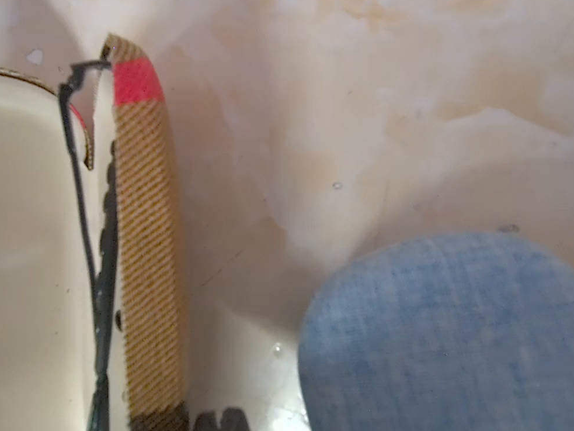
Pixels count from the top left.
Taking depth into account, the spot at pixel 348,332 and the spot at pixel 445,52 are 2.8 inches apart.
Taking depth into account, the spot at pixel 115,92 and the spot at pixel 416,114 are 3.0 inches apart.
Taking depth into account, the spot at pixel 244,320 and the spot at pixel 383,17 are 3.5 inches apart.
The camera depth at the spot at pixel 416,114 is 4.4 inches.
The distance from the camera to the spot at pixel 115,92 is 3.4 inches.
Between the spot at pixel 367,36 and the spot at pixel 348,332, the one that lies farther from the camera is the spot at pixel 367,36.
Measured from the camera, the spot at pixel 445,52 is 4.3 inches away.
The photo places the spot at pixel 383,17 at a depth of 4.4 inches.
